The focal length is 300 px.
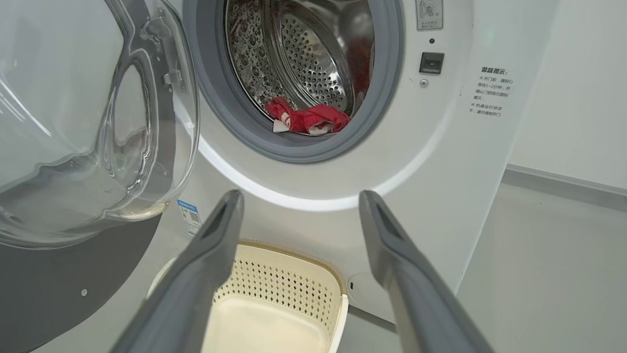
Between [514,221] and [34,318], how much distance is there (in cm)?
93.2

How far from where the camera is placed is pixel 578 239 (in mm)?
736

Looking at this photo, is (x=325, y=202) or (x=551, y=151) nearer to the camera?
(x=325, y=202)

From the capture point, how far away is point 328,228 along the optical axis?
459mm

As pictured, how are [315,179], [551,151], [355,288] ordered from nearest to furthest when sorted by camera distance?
[315,179]
[355,288]
[551,151]

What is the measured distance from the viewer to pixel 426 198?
1.194 feet

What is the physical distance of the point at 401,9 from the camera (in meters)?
0.293

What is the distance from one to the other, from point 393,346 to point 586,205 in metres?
0.728

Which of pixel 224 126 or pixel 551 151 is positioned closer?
pixel 224 126

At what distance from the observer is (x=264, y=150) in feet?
1.507

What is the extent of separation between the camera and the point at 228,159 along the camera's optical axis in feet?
1.659

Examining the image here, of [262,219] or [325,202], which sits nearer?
[325,202]

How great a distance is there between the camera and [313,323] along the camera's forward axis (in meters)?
0.521

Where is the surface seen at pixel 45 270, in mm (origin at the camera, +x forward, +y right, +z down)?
(222, -220, 78)

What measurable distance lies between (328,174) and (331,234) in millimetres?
97

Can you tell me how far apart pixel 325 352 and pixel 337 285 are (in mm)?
122

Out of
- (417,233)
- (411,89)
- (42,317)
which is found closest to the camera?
(42,317)

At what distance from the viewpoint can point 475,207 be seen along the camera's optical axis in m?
0.345

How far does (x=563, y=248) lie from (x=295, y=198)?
0.657 metres

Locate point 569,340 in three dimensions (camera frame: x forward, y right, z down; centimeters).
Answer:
(53.0, 44.1, 28.2)

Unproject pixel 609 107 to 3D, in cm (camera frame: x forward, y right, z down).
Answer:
(70.8, 68.5, -16.0)

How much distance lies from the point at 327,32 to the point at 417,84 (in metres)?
0.438

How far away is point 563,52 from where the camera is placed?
27.24 inches
